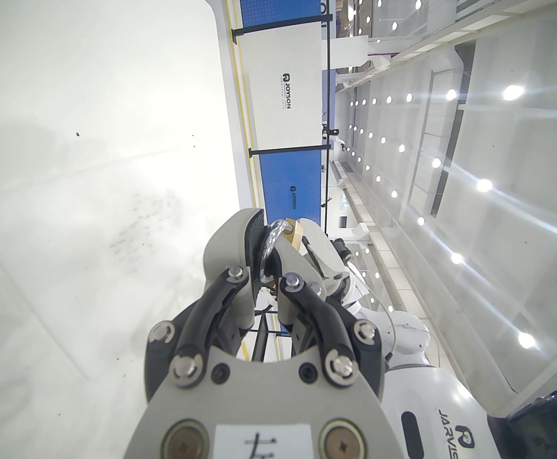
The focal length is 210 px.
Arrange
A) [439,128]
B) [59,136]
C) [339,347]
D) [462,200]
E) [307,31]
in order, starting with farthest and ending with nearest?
1. [439,128]
2. [462,200]
3. [307,31]
4. [59,136]
5. [339,347]

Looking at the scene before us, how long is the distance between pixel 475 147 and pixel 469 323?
14.467ft

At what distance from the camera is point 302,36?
2.40m

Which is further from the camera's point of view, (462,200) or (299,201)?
(462,200)

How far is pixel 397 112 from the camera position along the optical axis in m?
6.94

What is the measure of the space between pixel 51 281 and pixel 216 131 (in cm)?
45.2

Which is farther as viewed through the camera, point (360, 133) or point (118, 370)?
point (360, 133)

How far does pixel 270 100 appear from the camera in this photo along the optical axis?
2.87m

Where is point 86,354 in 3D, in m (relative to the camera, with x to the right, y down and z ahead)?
(-0.193, 0.131, 0.203)

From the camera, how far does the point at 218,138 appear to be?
0.52 meters

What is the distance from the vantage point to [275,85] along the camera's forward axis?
2755mm

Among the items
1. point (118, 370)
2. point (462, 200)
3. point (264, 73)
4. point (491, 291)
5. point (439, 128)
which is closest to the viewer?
point (118, 370)

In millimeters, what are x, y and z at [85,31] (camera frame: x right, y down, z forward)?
(-189, -201, 184)

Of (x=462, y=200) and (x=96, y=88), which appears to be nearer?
(x=96, y=88)

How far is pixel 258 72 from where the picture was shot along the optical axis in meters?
2.71

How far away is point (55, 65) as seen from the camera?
16.3cm

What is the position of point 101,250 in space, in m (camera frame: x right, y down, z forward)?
(-0.185, 0.022, 0.220)

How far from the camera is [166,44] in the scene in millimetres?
310

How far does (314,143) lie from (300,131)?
0.27 metres

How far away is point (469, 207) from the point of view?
490.9 centimetres

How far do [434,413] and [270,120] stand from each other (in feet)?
10.93

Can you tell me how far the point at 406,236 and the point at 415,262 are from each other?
3.038 feet

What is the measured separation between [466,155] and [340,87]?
539.5cm
